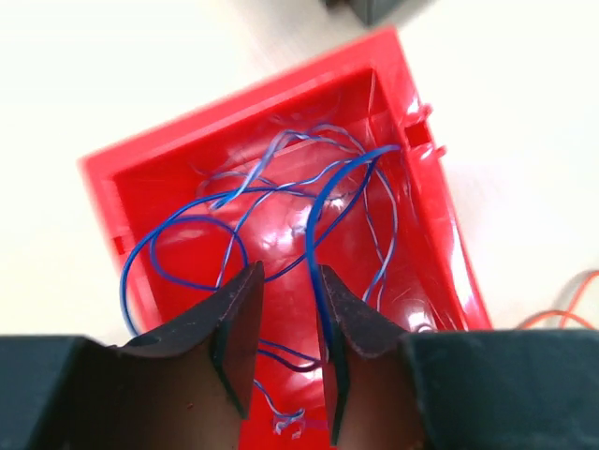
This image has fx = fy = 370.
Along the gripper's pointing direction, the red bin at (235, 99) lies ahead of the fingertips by 3.2 centimeters.
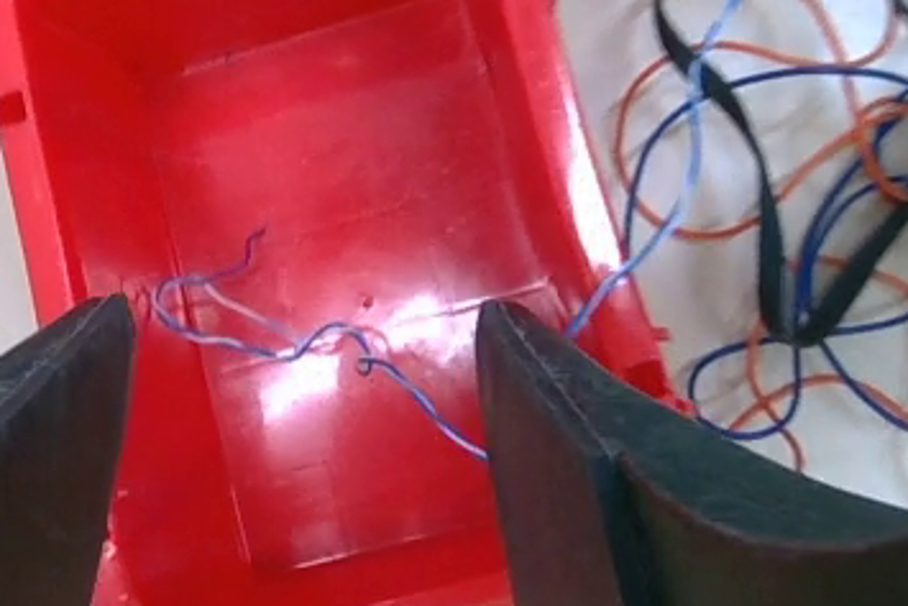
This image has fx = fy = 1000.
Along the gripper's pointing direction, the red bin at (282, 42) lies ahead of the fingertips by 13.5 centimeters.
